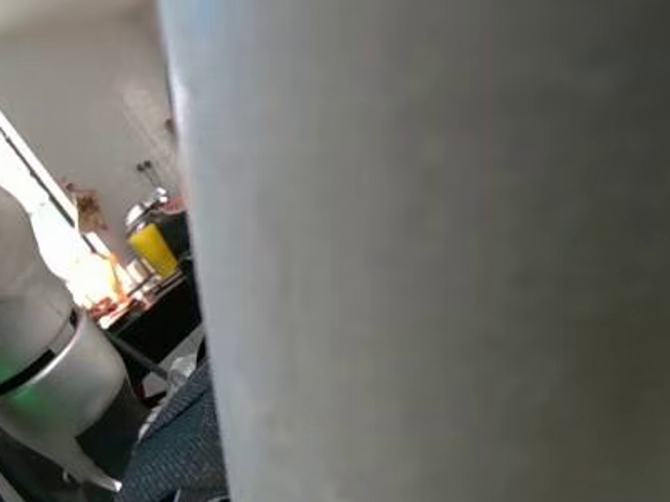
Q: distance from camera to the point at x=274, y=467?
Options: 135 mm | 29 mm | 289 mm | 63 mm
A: 63 mm
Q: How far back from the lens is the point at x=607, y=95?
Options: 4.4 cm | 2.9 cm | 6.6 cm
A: 4.4 cm
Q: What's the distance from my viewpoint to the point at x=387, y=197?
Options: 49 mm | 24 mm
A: 49 mm
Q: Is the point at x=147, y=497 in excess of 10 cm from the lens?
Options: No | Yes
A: No
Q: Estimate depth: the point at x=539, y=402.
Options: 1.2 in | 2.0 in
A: 2.0 in
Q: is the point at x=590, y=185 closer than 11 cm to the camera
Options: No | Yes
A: Yes
